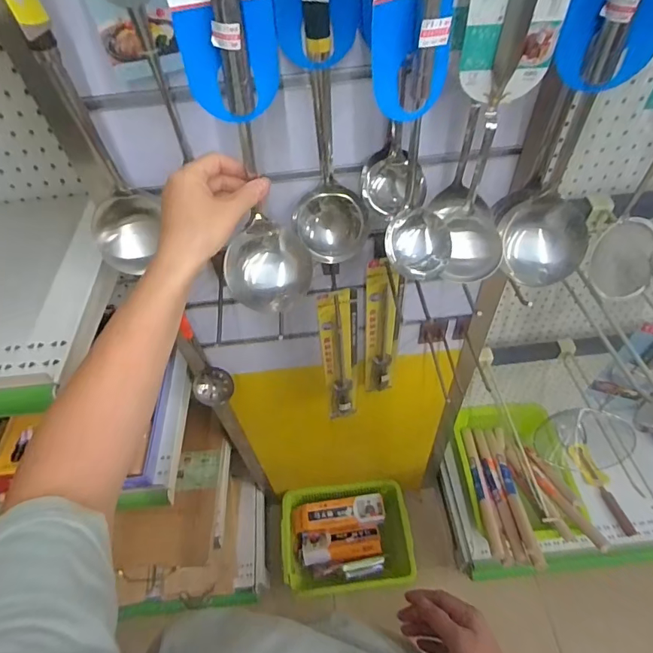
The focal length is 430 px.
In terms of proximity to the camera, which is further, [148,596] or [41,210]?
[148,596]

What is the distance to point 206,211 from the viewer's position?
1.197ft

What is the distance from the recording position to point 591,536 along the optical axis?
42.68 inches

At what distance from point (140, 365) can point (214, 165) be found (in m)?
0.19

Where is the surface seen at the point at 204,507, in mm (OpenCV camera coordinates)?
(-276, 409, 980)

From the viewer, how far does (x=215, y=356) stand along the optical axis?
2.511 feet

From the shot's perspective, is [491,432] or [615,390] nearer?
[615,390]

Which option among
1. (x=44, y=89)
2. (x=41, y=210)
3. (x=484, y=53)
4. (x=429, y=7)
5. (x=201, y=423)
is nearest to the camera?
(x=429, y=7)

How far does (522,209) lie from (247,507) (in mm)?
1167

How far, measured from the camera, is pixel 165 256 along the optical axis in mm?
360

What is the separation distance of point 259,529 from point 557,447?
0.92 metres

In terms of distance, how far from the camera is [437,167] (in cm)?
53.1

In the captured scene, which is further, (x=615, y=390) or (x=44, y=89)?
(x=615, y=390)

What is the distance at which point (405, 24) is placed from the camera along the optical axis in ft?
0.97

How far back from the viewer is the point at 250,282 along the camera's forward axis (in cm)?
45.4

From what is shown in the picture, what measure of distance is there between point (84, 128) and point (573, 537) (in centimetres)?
128.3

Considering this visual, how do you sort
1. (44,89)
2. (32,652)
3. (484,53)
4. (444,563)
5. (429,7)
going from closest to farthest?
1. (32,652)
2. (429,7)
3. (484,53)
4. (44,89)
5. (444,563)

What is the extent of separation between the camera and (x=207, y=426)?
43.88 inches

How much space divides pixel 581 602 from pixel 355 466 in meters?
0.72

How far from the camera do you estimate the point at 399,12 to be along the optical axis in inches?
11.40

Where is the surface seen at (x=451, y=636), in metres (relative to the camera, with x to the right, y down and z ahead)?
(0.129, 0.320, 0.448)

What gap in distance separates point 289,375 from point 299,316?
581 mm

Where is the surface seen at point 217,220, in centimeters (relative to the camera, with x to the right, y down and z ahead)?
(-9.3, -9.0, 36.8)
